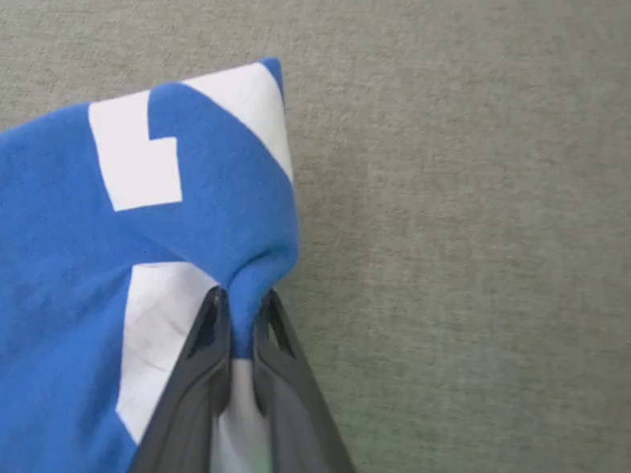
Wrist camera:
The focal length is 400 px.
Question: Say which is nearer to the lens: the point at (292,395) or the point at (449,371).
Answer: point at (292,395)

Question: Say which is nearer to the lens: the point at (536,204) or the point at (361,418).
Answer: point at (361,418)

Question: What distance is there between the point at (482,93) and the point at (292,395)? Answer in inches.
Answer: 6.2

